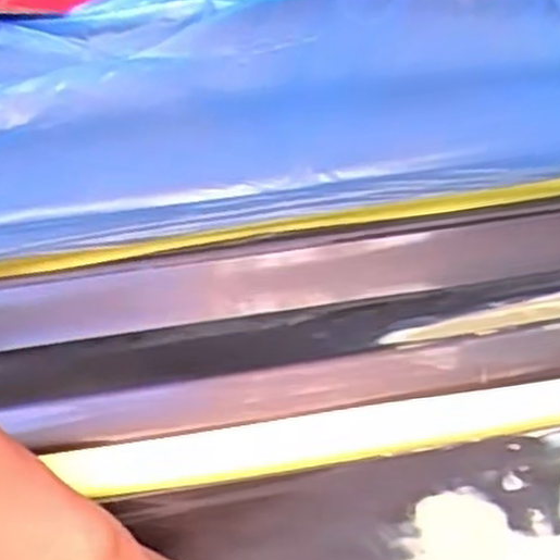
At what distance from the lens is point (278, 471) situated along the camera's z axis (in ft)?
1.183

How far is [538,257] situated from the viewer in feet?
1.530

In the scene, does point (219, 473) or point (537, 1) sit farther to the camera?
point (537, 1)

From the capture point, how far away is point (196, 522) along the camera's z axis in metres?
0.357

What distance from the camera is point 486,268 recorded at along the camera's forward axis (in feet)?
1.505

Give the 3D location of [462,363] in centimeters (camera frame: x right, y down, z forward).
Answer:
(8.0, 3.8, 38.3)

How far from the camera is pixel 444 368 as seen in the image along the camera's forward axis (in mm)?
380

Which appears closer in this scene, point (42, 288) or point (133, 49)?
point (42, 288)

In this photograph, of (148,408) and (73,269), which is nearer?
(148,408)

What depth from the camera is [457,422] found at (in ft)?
1.240

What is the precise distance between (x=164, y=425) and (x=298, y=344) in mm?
77

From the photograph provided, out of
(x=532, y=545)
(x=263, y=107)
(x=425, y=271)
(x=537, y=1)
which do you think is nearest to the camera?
(x=532, y=545)

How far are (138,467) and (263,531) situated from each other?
6.5 centimetres

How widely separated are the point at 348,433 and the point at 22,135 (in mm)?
294

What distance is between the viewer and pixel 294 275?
44.3cm

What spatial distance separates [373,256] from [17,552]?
0.256 meters

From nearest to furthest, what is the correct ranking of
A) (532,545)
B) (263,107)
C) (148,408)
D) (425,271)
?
(148,408) < (532,545) < (425,271) < (263,107)

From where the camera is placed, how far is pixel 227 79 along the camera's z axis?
1.847 feet

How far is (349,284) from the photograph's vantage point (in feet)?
1.459

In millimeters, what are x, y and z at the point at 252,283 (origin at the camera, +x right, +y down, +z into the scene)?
(-15, 2, 438)

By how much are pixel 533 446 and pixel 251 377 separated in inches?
5.32

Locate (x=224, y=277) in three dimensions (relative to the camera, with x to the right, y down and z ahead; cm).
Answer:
(-2.9, -0.1, 43.9)

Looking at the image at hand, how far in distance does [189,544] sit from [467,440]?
13.2cm
